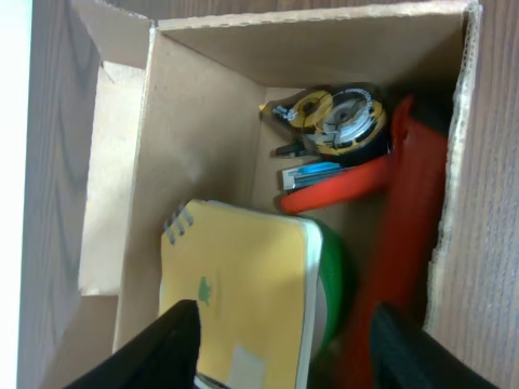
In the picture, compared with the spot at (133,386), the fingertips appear higher.
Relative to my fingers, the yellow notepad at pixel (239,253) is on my left.
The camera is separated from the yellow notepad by 14 centimetres.
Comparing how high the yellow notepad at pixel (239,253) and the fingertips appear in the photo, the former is higher.
